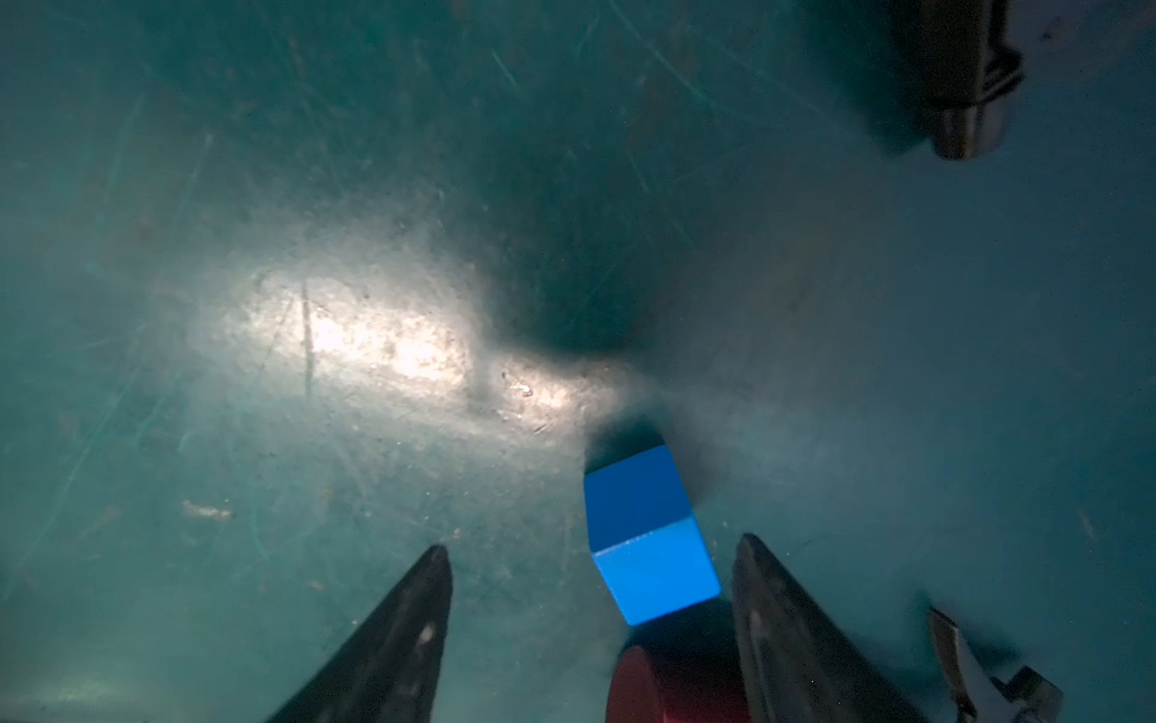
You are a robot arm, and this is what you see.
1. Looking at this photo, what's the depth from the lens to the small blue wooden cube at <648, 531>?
That's 10.7 centimetres.
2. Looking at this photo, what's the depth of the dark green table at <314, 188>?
That's 10.1 centimetres.
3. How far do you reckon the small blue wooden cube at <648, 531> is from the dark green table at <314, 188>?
It's about 11.8 centimetres.
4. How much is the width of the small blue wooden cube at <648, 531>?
Just about 2.9 centimetres.
